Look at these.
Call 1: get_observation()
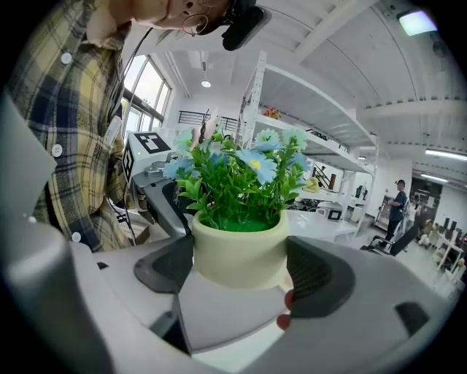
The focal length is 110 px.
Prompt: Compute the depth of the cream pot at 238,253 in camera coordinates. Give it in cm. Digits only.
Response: 7.6

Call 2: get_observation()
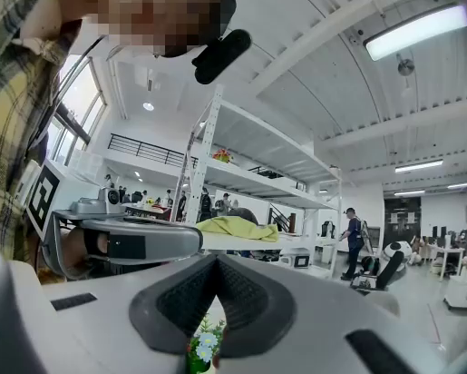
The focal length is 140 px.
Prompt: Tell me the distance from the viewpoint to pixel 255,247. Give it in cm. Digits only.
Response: 81.0

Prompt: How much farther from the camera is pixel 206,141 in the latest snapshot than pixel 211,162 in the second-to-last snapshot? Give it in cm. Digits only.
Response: 60.9

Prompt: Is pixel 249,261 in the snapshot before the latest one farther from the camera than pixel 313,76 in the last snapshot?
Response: No.

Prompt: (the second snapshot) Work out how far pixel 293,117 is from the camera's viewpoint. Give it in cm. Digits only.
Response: 212.9

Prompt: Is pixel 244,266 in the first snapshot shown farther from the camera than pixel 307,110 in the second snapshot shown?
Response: No.

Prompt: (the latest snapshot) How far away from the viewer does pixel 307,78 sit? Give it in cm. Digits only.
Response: 137.5

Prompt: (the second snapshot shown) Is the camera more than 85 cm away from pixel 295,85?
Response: Yes.

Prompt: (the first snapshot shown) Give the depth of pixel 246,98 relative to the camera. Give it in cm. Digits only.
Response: 49.8

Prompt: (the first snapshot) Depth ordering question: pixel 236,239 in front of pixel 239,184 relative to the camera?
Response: Yes.

